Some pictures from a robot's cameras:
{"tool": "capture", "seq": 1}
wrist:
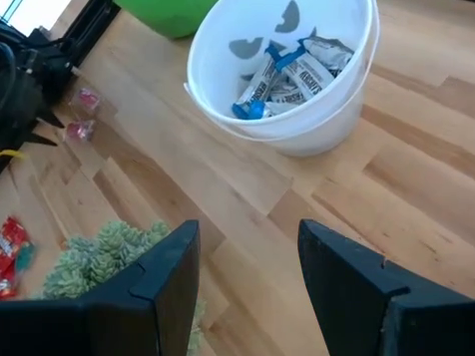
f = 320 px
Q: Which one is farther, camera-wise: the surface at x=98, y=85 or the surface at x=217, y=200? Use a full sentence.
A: For the surface at x=98, y=85 versus the surface at x=217, y=200, the deeper object is the surface at x=98, y=85.
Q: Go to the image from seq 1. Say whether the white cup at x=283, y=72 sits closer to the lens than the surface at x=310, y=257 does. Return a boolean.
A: False
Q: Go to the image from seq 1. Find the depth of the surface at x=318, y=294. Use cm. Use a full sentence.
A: The scene depth at the surface at x=318, y=294 is 9.1 cm.
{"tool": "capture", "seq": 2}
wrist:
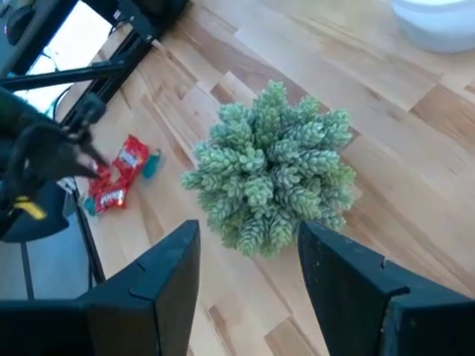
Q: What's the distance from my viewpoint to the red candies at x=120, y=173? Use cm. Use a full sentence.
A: From the look of it, the red candies at x=120, y=173 are 54.2 cm from the camera.
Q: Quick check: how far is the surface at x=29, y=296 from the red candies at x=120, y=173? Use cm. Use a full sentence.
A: The direct distance between the surface at x=29, y=296 and the red candies at x=120, y=173 works out to 220.7 cm.
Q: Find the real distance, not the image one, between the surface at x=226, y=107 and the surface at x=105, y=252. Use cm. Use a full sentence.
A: Measured point to point, the surface at x=226, y=107 and the surface at x=105, y=252 are 36.4 cm apart.
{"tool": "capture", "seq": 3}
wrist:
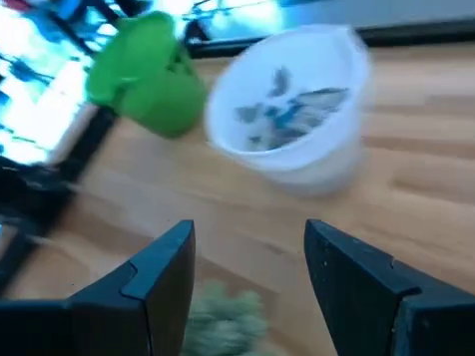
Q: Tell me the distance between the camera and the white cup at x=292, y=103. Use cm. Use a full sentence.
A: From the lens, the white cup at x=292, y=103 is about 38.4 cm away.
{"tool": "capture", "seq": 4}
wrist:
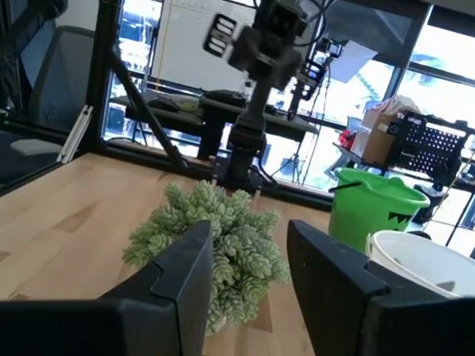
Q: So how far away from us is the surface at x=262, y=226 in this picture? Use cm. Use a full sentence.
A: The estimated depth of the surface at x=262, y=226 from the camera is 32.2 cm.
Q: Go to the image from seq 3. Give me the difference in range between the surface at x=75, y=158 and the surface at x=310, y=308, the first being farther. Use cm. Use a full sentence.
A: With the surface at x=310, y=308 set to zero depth, the surface at x=75, y=158 sits at 31.3 cm.
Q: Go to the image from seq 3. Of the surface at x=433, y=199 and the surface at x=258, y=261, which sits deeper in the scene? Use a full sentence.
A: In terms of distance to the camera, between the surface at x=433, y=199 and the surface at x=258, y=261 the larger belongs to the surface at x=258, y=261.
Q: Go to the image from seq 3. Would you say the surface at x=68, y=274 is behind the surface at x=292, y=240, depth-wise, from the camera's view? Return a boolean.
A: True
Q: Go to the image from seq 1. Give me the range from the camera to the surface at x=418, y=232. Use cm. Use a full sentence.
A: The picture puts the surface at x=418, y=232 at a depth of 27.0 cm.
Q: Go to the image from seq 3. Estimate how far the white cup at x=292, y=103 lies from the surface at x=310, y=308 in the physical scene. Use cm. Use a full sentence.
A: The 3D distance between the surface at x=310, y=308 and the white cup at x=292, y=103 comes to 22.5 cm.
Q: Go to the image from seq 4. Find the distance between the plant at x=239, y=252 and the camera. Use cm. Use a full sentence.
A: The distance between the lens and the plant at x=239, y=252 is 27.7 cm.
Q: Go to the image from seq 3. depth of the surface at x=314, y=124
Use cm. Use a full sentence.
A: The z-distance from the camera to the surface at x=314, y=124 is 33.9 cm.
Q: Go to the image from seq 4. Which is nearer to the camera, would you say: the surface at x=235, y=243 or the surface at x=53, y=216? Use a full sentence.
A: Looking at the surface at x=235, y=243 and the surface at x=53, y=216, the camera sits closer to the surface at x=235, y=243.
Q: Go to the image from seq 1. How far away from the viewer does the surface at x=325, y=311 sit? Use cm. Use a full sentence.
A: Relative to the camera, the surface at x=325, y=311 sits at a depth of 8.6 cm.
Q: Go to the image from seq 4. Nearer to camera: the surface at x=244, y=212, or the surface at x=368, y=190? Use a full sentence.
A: Of the surface at x=244, y=212 and the surface at x=368, y=190, the camera is closer to the surface at x=244, y=212.
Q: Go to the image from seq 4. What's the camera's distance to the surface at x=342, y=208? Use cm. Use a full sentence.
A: Looking through the camera, the surface at x=342, y=208 is about 58.9 cm away.
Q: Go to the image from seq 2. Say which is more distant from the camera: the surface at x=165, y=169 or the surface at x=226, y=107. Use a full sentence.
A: Between the surface at x=165, y=169 and the surface at x=226, y=107, the one lying at greater depth is the surface at x=165, y=169.
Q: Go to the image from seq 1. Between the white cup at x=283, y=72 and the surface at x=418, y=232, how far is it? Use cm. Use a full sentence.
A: The actual distance between the surface at x=418, y=232 and the white cup at x=283, y=72 is close to 19.7 cm.
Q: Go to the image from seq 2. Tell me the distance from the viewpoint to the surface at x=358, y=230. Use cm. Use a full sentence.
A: The surface at x=358, y=230 has a depth from the camera of 32.3 cm.
